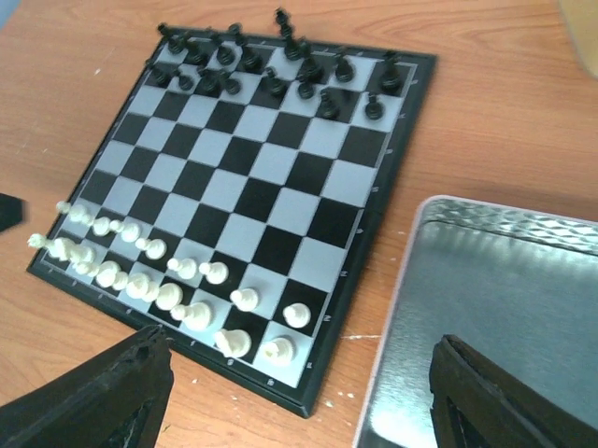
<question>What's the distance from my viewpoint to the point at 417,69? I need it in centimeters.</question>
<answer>28.7</answer>
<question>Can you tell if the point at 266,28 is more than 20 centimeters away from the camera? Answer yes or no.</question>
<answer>Yes.</answer>
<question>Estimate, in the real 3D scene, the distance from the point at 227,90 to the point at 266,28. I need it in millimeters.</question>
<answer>95</answer>
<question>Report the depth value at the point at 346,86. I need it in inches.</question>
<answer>11.8</answer>
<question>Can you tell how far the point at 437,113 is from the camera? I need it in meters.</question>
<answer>0.287</answer>
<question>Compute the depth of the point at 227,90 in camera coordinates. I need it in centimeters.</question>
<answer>32.6</answer>
